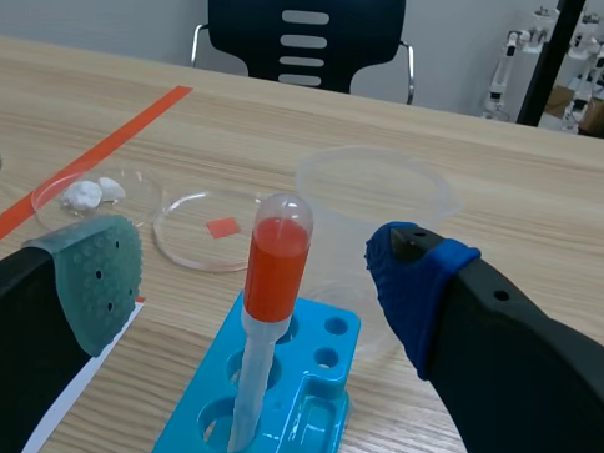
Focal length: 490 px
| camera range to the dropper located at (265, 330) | 0.11 metres |
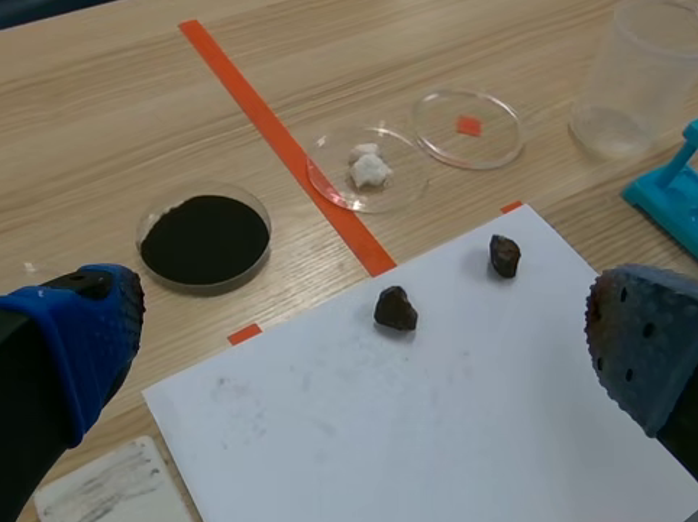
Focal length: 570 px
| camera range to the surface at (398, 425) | 0.31 metres |
